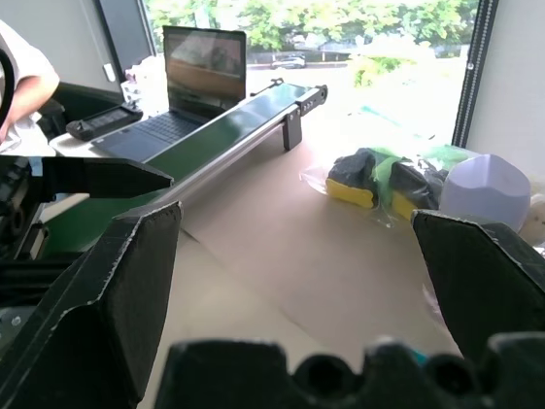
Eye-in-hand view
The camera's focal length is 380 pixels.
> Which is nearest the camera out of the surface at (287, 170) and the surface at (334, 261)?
surface at (334, 261)
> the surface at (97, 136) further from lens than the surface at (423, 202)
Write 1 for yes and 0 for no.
1
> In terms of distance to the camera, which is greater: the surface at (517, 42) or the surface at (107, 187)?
surface at (517, 42)
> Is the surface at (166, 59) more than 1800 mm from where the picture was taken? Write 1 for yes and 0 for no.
0
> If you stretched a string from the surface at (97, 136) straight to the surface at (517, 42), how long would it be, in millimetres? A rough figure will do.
896
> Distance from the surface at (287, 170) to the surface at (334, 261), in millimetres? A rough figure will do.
203
